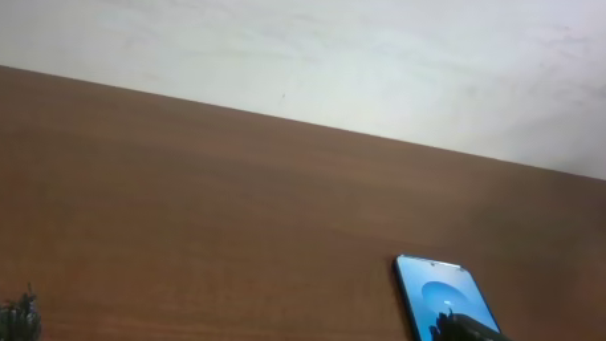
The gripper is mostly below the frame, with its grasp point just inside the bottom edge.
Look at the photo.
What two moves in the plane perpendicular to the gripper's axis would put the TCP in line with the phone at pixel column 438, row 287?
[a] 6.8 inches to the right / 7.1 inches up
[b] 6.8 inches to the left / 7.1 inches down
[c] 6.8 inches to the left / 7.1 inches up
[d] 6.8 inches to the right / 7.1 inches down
d
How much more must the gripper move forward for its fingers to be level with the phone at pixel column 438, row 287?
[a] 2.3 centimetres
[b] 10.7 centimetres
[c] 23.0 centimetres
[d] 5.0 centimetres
c
